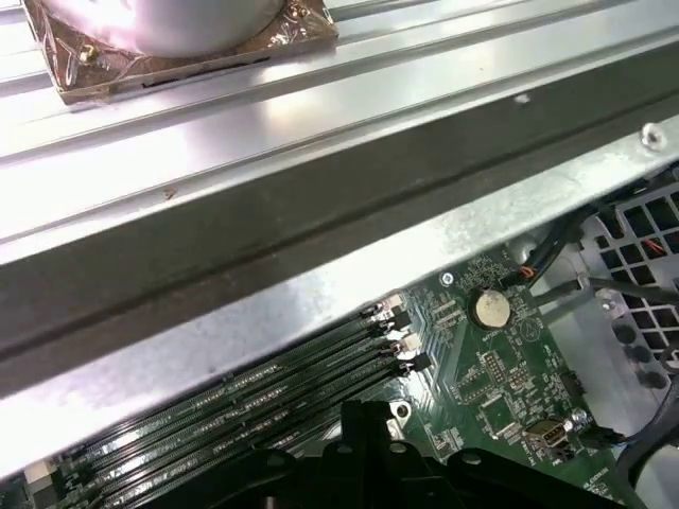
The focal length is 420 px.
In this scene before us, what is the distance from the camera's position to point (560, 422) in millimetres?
203

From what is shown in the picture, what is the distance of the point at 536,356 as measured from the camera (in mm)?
221

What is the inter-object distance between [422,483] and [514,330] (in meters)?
0.149

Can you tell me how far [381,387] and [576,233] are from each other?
0.532ft

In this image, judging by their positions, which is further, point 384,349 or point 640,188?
point 640,188

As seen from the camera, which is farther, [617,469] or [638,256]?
[638,256]

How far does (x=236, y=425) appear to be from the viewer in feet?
0.583

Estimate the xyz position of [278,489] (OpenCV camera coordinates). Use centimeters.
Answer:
(-1.4, 5.3, 9.7)

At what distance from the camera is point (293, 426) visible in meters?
0.183

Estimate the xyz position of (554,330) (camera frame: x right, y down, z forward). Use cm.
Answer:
(12.7, 4.1, 24.4)

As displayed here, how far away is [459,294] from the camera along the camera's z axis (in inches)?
8.60

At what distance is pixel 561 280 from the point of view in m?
0.255

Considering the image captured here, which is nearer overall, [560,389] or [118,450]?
[118,450]

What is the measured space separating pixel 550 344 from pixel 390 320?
0.098 metres

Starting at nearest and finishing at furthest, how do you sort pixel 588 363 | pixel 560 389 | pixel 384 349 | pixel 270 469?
pixel 270 469 → pixel 384 349 → pixel 560 389 → pixel 588 363

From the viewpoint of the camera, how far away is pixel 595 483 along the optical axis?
0.702 ft

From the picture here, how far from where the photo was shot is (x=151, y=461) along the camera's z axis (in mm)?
167

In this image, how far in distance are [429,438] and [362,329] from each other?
6.0 cm

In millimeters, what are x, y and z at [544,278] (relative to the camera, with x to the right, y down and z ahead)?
(126, 12, 254)

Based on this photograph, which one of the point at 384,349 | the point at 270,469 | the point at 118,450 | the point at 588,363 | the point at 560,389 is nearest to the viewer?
the point at 270,469

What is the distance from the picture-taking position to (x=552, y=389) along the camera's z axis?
21.9cm

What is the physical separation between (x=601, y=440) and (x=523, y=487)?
0.487 ft

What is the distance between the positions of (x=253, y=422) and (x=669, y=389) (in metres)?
0.239
